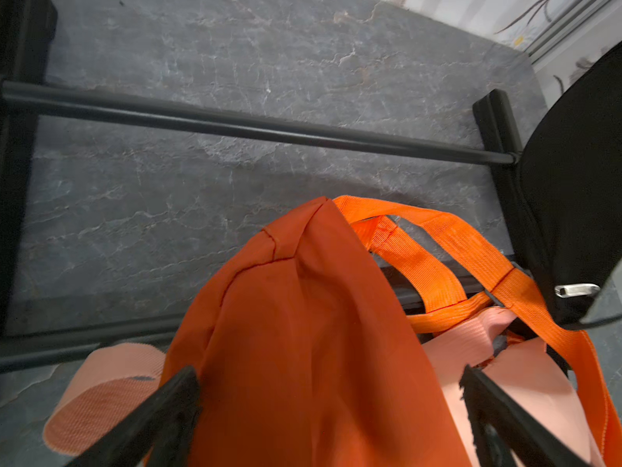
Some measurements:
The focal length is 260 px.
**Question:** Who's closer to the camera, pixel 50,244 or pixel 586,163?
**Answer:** pixel 50,244

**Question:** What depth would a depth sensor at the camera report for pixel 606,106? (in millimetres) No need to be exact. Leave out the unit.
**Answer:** 226

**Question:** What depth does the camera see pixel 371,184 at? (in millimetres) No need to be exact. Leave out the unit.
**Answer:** 293

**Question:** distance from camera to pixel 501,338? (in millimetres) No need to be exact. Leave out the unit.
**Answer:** 254

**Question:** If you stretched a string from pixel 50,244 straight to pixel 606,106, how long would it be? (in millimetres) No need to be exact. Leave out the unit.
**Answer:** 475

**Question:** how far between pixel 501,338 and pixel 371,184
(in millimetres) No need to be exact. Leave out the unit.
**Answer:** 202

